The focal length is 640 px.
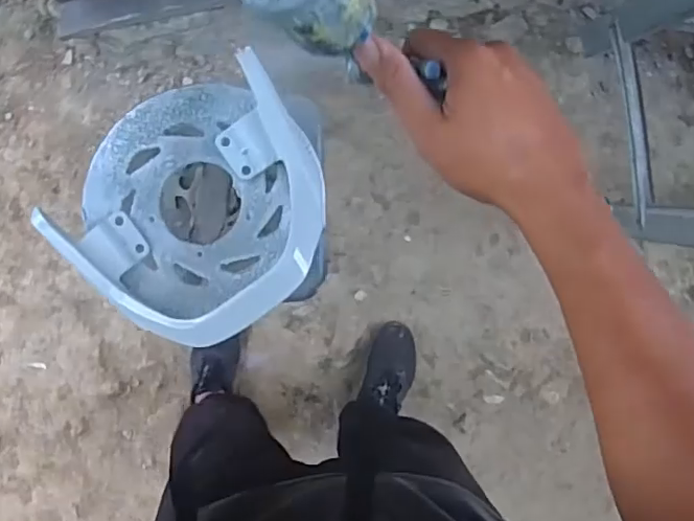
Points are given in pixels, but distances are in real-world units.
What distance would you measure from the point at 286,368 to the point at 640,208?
869mm

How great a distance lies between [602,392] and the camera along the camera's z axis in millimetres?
374

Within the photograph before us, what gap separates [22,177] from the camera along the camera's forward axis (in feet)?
4.583

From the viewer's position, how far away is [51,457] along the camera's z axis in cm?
147.2

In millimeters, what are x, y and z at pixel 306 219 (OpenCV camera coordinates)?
(-37, -38, 592)

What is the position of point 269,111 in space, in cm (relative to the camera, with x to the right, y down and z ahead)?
(-7.1, -14.2, 59.7)

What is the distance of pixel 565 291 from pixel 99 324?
4.191ft

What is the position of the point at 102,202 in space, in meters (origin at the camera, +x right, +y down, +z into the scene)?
(-0.244, -0.064, 0.616)

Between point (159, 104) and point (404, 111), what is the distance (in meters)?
0.334

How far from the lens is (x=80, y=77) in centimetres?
138.2

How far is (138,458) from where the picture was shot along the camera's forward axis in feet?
4.878

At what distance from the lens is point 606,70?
140.5cm

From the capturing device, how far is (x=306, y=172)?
0.603 m

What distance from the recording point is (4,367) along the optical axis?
1454 mm

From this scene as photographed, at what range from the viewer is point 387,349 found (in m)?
1.415
